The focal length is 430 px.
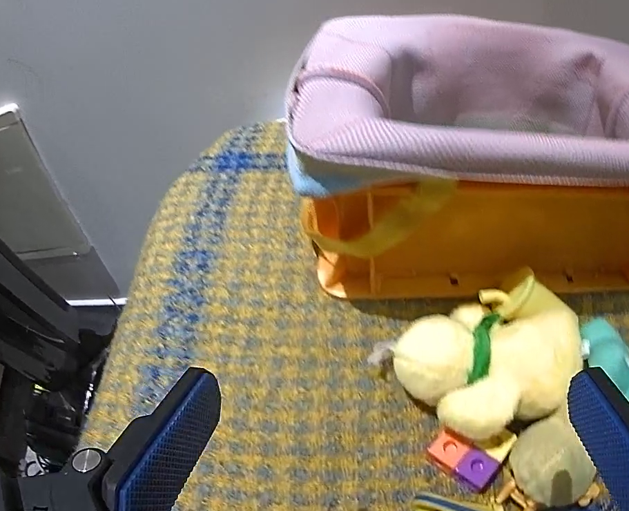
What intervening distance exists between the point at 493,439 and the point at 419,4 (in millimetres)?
421

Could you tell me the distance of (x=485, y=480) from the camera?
0.201 metres

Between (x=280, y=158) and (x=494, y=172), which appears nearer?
(x=494, y=172)

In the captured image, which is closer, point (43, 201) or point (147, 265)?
point (147, 265)

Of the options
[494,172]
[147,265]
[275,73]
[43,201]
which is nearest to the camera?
[494,172]

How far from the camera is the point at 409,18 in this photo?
0.309m

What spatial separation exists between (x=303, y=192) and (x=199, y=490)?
19.2cm

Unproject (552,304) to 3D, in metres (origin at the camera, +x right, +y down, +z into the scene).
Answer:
(0.154, 0.033, 0.246)

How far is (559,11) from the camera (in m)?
0.371

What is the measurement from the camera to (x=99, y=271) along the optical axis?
0.766 meters

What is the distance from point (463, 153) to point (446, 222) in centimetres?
7.1

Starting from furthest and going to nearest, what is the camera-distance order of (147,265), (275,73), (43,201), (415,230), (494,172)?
1. (43,201)
2. (275,73)
3. (147,265)
4. (415,230)
5. (494,172)

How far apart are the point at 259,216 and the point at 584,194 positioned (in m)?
0.267

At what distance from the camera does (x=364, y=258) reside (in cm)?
28.9

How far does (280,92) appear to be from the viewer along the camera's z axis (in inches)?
19.27

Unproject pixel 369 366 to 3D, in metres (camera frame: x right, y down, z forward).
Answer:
(0.035, 0.075, 0.280)

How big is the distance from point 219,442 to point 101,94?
0.464 m

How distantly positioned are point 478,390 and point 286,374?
12.8 cm

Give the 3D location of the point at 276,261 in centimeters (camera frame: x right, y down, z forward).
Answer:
(-3.1, 0.5, 34.4)

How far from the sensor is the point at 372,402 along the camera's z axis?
0.262 metres

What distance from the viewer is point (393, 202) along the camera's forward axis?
9.27 inches

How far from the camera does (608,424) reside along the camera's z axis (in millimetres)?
72

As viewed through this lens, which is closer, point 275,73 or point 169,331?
point 169,331
